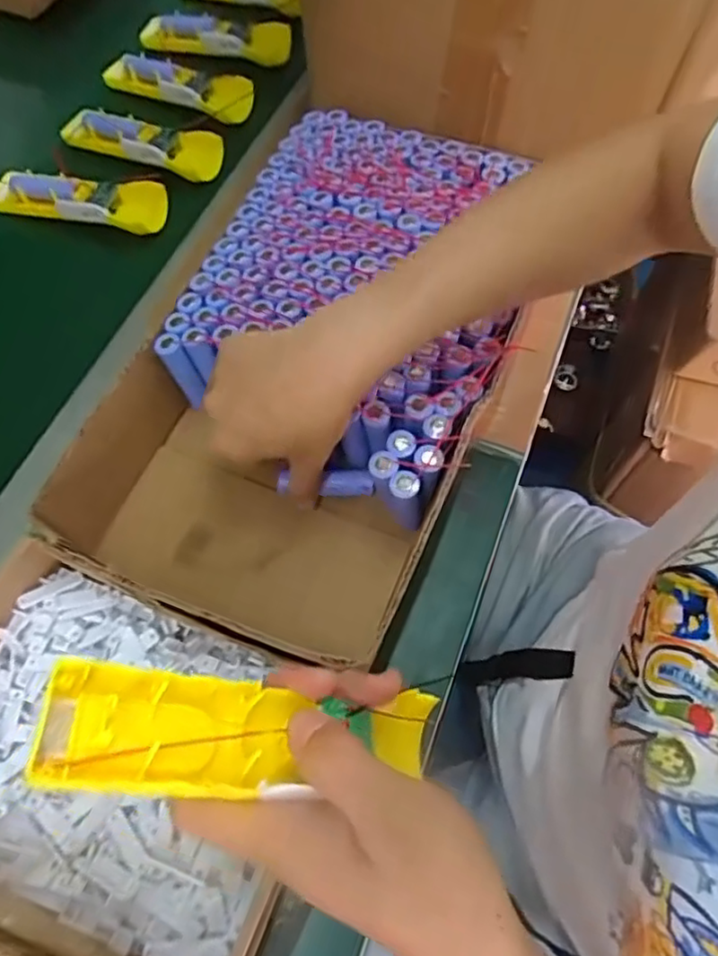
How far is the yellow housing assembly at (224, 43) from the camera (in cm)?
64.6
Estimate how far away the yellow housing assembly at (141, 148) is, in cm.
58.2
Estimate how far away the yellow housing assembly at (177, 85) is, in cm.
61.5
